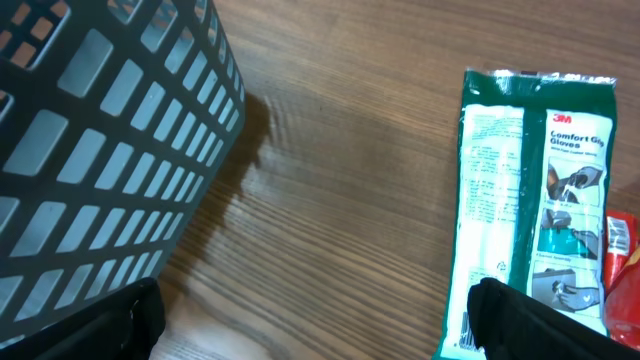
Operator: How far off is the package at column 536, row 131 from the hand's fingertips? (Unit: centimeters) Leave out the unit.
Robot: 29.8
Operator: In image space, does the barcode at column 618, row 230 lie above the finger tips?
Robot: yes
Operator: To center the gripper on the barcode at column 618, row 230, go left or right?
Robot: right
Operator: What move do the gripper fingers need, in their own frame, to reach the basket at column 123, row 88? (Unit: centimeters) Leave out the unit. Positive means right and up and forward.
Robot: [-9.3, +4.4, +8.5]
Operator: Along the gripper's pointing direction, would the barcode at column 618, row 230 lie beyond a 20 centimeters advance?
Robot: no
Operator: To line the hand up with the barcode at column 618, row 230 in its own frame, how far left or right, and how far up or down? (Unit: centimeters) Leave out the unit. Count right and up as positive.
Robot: [+26.2, -9.1]
